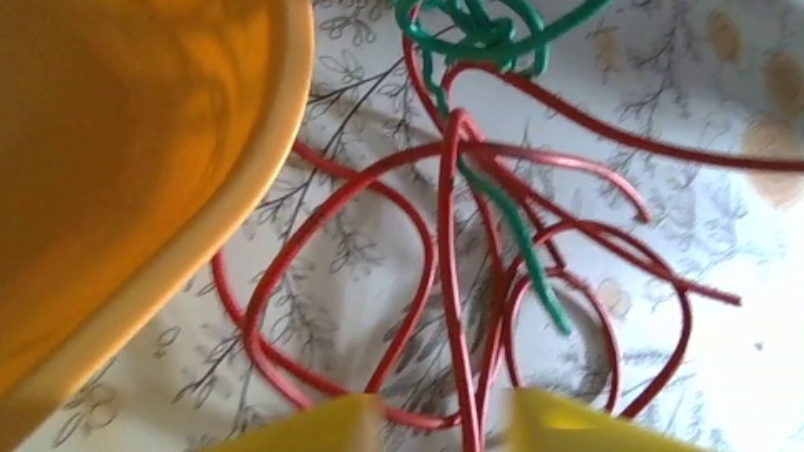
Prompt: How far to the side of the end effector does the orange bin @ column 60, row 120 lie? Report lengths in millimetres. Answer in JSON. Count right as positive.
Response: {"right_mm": -85}

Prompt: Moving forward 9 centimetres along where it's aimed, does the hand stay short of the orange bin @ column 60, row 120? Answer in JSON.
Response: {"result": false}

